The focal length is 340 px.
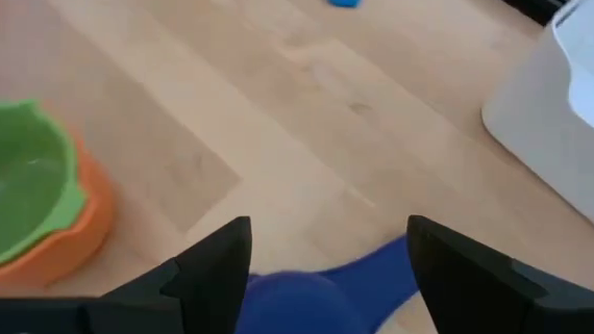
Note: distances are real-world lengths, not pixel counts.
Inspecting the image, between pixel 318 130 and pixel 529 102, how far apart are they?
133 mm

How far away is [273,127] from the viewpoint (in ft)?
0.74

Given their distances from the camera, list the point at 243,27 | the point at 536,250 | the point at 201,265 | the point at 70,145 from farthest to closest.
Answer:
the point at 243,27 → the point at 536,250 → the point at 70,145 → the point at 201,265

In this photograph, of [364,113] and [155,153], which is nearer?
[155,153]

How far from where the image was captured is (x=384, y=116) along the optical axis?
0.788 ft

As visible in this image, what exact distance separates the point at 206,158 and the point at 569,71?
209 mm

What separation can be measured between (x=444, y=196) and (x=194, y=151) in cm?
16.2

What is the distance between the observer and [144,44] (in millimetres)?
244

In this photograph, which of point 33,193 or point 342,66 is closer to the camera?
point 33,193

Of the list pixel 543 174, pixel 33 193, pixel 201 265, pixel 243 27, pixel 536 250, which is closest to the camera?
pixel 201 265

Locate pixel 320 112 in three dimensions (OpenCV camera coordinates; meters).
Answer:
(0.016, -0.037, 0.235)

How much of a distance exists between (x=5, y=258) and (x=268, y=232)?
0.12 m

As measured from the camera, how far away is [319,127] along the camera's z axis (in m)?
0.23

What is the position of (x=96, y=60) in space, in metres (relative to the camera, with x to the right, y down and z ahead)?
(-0.139, -0.074, 0.233)

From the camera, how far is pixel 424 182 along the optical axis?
22.1cm

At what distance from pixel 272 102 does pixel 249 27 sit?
0.236 feet

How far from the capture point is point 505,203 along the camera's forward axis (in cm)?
22.0

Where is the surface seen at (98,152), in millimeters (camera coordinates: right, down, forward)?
(-121, -9, 204)

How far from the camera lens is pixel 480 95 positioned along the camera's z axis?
0.850 ft

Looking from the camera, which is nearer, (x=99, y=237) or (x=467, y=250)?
(x=467, y=250)

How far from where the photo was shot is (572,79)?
182mm

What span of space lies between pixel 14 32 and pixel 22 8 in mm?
23

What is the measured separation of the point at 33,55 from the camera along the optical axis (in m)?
0.23
